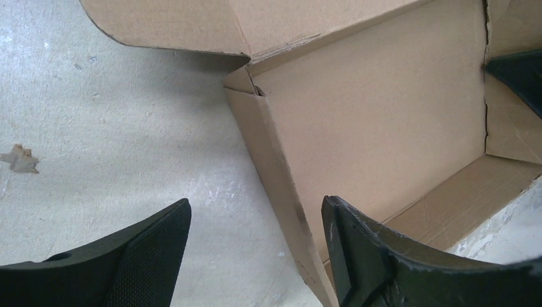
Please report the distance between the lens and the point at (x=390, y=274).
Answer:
About 79 millimeters
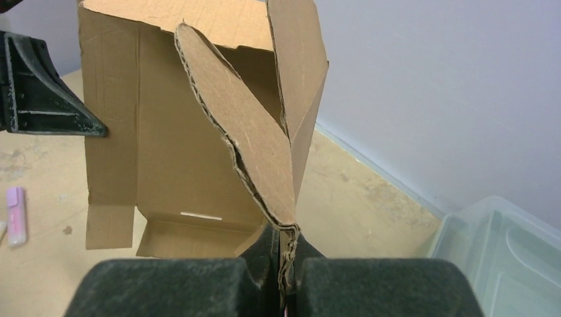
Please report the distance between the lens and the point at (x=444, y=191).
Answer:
About 641 millimeters
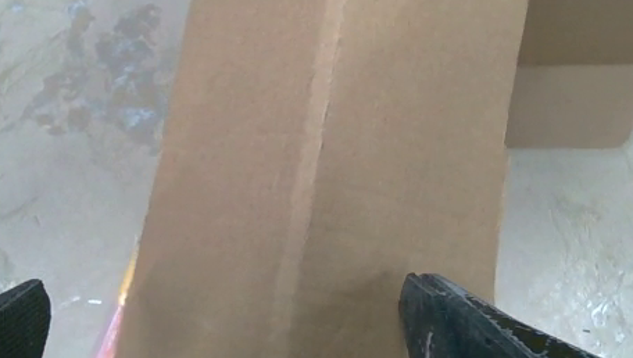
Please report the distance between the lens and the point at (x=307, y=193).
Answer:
About 149 millimeters
